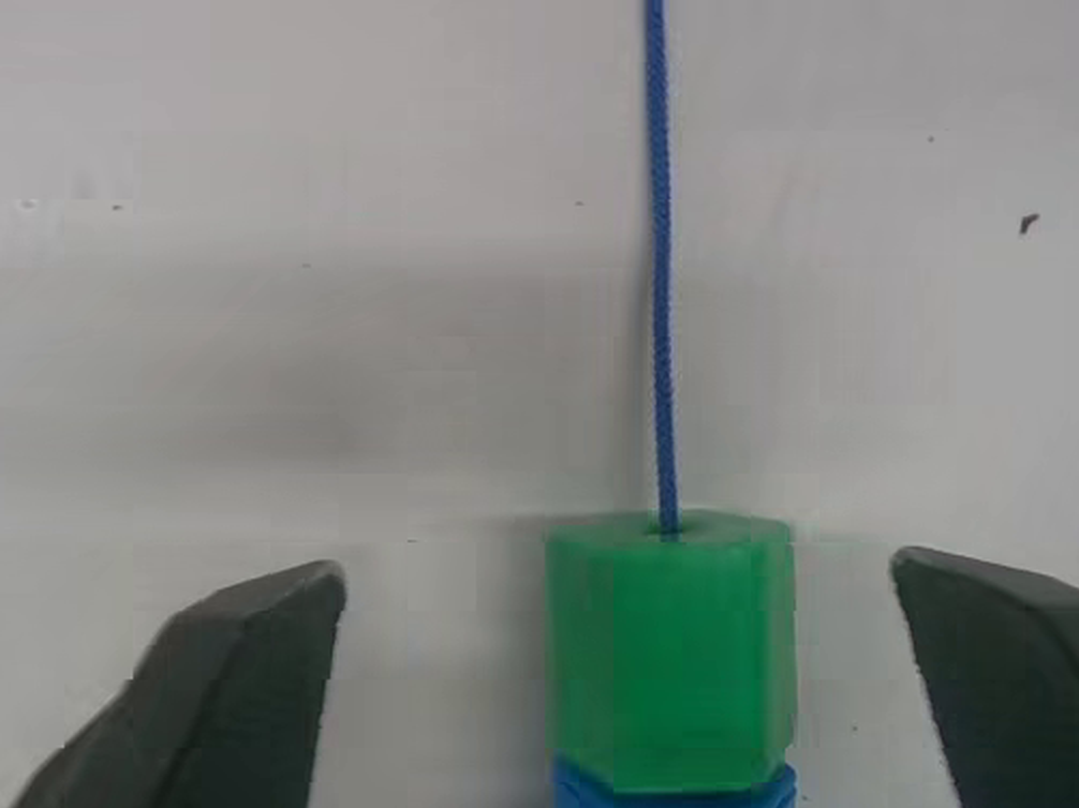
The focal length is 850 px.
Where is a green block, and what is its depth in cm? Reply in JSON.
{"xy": [676, 646], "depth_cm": 9.6}
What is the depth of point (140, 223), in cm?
11.4
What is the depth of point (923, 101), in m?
0.110
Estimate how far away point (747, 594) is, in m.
0.098
